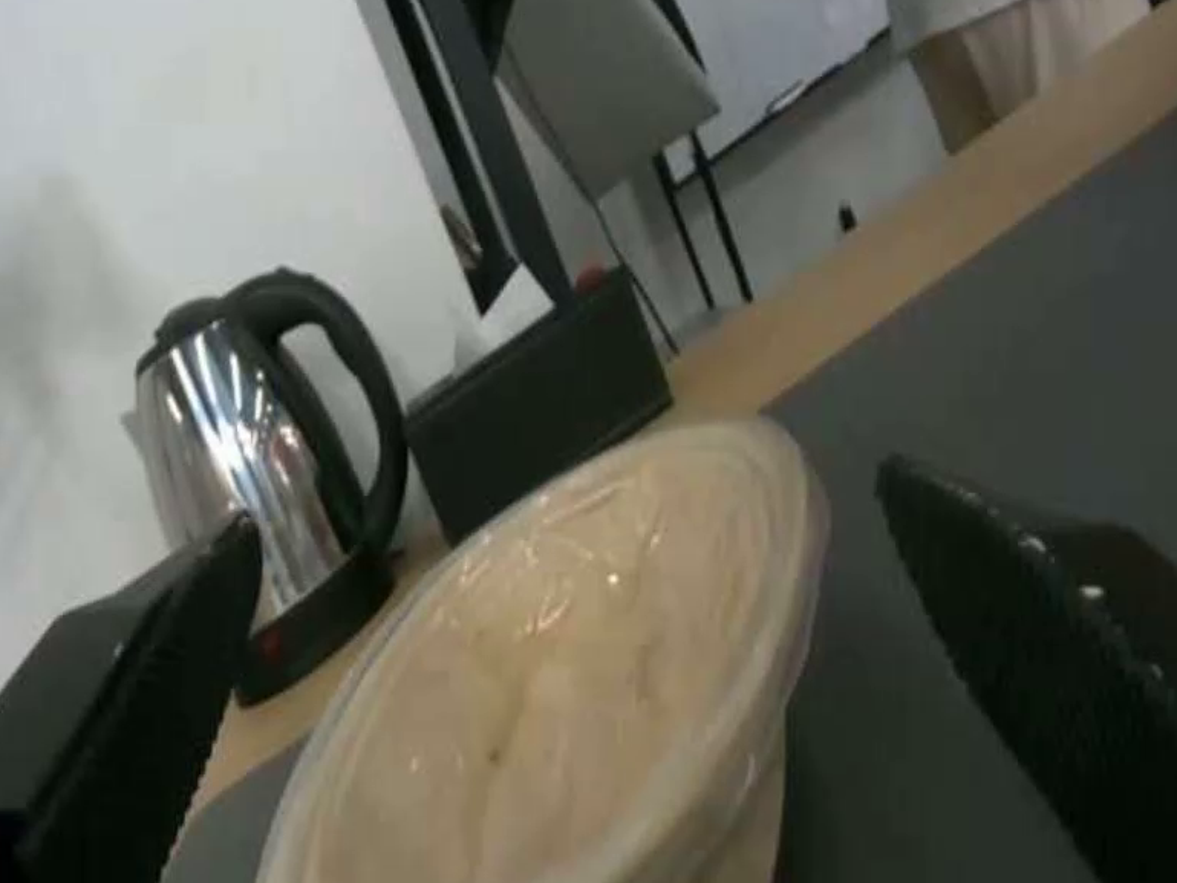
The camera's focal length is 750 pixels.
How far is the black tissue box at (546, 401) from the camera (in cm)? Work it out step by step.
True size ≈ 21.0 cm
Edge pixels: (423, 482), (649, 334)
Size in the image = √((649 − 423)² + (482 − 334)²) = 270 px
Distance from the camera = focal length × true size / size in the image = 750 × 21.0 / 270 = 58.3 cm
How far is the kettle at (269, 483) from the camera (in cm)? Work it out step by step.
True size ≈ 19.7 cm
Edge pixels: (164, 525), (403, 430)
Size in the image = √((403 − 164)² + (525 − 430)²) = 257 px
Distance from the camera = focal length × true size / size in the image = 750 × 19.7 / 257 = 57.5 cm
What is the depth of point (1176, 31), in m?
0.66
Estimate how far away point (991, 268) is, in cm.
47.2
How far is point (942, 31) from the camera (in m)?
1.10
